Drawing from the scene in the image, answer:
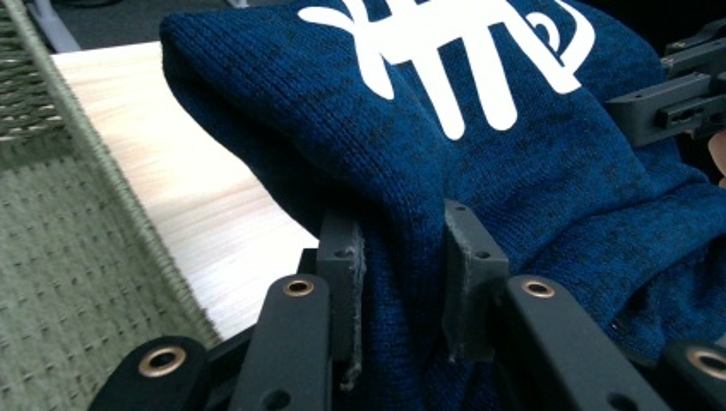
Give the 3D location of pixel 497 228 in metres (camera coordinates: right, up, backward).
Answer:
(0.042, -0.007, -0.115)

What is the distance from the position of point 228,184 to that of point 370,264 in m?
0.28

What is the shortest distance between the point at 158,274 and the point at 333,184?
8.81 inches

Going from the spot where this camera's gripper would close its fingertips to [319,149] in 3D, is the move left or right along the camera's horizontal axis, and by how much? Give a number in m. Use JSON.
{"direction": "left", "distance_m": 0.019}

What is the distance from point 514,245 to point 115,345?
0.821 ft

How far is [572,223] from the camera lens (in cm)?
12.4

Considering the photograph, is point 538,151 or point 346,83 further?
point 538,151

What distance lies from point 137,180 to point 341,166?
29.4 centimetres

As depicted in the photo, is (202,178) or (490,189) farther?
(202,178)

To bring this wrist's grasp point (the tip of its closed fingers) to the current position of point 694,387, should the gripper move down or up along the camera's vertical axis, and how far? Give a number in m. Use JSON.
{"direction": "down", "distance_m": 0.018}

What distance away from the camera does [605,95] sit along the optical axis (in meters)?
0.17

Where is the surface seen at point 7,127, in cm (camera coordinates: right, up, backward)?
(-27.4, 6.0, -28.5)

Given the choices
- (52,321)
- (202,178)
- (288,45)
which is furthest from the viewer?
(202,178)

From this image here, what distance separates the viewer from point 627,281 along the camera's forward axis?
10.4cm

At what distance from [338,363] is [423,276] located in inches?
1.08

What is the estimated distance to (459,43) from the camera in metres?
0.13

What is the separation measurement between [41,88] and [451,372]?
34.9 centimetres

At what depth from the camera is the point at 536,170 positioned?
13.1 cm

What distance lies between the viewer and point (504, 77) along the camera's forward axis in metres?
0.14

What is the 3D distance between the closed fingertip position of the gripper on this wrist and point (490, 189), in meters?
0.04

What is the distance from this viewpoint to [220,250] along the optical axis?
0.30 m

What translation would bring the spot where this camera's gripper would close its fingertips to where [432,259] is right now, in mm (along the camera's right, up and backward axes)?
(7, -5, 26)

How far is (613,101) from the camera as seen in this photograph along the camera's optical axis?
0.16m

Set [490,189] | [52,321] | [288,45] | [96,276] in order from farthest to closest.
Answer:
1. [96,276]
2. [52,321]
3. [490,189]
4. [288,45]

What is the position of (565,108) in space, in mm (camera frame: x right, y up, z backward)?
(78, 38, -143)

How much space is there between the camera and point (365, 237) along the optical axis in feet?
0.30
